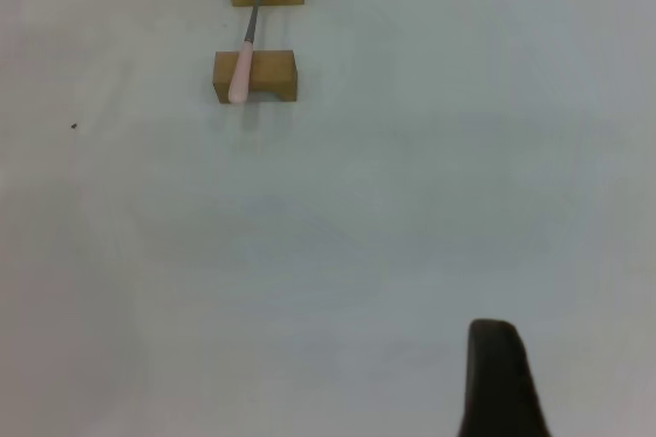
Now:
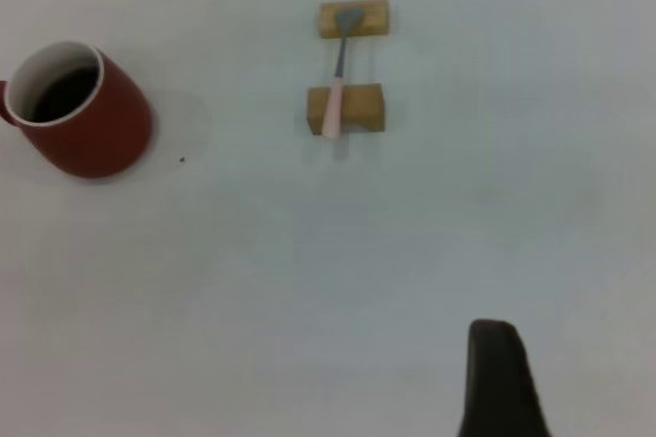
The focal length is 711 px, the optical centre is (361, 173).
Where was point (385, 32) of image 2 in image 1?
[301, 1]
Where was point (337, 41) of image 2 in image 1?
[249, 8]
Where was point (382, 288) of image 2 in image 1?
[289, 262]
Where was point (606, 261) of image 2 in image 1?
[520, 235]
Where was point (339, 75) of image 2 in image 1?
[249, 40]
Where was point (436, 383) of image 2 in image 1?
[343, 360]
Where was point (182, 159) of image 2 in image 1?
[72, 125]
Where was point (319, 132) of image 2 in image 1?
[225, 99]
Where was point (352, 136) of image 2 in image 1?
[262, 105]
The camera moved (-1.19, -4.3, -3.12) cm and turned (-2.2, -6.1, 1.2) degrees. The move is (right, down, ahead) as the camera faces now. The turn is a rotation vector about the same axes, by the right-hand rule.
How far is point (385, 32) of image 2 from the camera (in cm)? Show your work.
In image 1: (301, 1)
Lens distortion: small
With the camera's turn undone = (301, 1) rotated by (2.2, 6.1, -1.2) degrees = (373, -27)
Parallax in y = -27 − 32 = -59 px
Pixels from centre = -27 − 173 = -200 px
Depth = (focal length × move down − pixels from centre × move ahead) / parallax = (711 × (-4.3) − (-200) × (-3.12)) / (-59) = (-3057.3 − 624) / (-59) = -3681.3 / (-59) = 62.4 cm
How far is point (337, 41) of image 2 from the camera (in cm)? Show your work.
In image 1: (249, 8)
Lens distortion: small
With the camera's turn undone = (249, 8) rotated by (2.2, 6.1, -1.2) degrees = (321, -17)
Parallax in y = -17 − 41 = -58 px
Pixels from centre = -17 − 173 = -190 px
Depth = (focal length × move down − pixels from centre × move ahead) / parallax = (711 × (-4.3) − (-190) × (-3.12)) / (-58) = (-3057.3 − 592.8) / (-58) = -3650.1 / (-58) = 62.9 cm
